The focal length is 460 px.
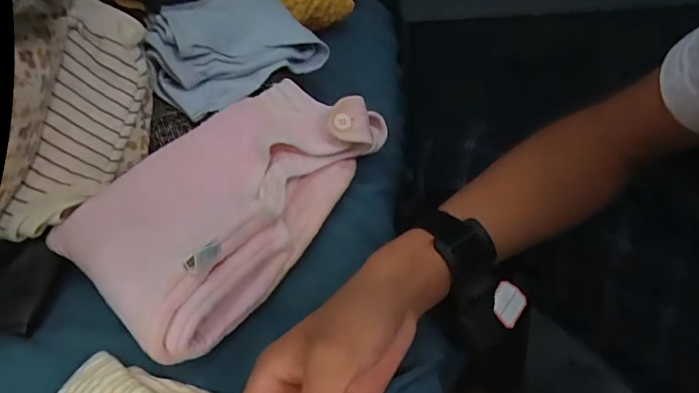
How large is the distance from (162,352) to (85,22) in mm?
268

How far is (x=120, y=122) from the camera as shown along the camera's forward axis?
1.270ft

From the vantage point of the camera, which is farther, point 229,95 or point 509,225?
point 229,95

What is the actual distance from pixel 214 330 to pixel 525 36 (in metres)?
0.656

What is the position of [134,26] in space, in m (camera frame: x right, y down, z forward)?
(-0.182, -0.144, 0.391)

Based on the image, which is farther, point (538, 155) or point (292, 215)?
point (292, 215)

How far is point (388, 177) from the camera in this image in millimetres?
450

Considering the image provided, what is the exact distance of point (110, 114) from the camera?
14.98 inches

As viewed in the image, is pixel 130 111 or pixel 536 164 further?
pixel 130 111

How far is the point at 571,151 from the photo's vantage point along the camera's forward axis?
328 millimetres

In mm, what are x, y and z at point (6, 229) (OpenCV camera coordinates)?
(-252, 24, 338)

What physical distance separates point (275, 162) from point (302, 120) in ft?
0.166

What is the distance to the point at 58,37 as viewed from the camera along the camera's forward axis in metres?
0.333

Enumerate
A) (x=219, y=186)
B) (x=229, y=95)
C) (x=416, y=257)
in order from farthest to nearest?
(x=229, y=95), (x=219, y=186), (x=416, y=257)

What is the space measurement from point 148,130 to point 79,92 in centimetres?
6.5

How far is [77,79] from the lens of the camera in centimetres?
36.7

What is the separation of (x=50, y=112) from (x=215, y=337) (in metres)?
0.219

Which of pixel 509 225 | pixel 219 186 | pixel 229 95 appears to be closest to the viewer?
pixel 509 225

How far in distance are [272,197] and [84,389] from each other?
17.7 centimetres

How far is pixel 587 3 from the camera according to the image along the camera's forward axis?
3.489 feet

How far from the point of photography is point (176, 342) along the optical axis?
29.0cm

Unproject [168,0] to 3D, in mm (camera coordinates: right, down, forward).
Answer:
(-180, -195, 457)

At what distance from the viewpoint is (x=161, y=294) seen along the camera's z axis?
0.298 meters
